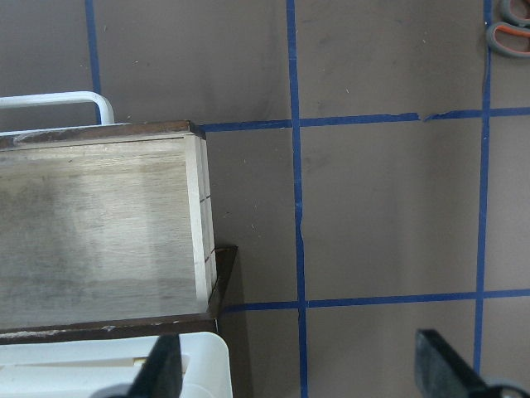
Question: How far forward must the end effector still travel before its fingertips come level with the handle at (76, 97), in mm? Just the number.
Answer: 180

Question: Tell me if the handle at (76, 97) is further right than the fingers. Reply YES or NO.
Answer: NO

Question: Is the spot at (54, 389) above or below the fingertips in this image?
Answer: below

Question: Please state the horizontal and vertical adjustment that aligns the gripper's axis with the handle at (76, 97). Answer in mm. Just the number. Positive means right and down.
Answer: [-176, -127]

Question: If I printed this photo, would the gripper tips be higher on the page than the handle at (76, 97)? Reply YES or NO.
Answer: NO

